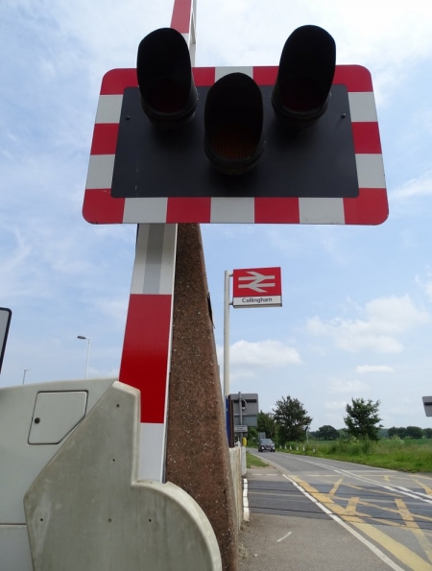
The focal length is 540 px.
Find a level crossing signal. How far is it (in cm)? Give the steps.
Location: (236, 140)
Edge pixels: (92, 143), (377, 137)
Span in the image = sqrt((377 - 92)^2 + (143 - 137)^2) = 285 px
Actual span: about 114.1 cm
Distance from the camera = focal length * actual span / span in the image = 540 * 114.1 / 285 = 216.2 cm
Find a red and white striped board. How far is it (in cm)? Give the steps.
Location: (241, 206)
Edge pixels: (88, 169), (382, 163)
Span in the image = sqrt((382 - 88)^2 + (169 - 163)^2) = 294 px
Actual span: about 119.2 cm
Distance from the camera = focal length * actual span / span in the image = 540 * 119.2 / 294 = 218.9 cm
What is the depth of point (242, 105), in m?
2.130
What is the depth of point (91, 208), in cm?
222.3
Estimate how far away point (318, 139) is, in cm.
221.8
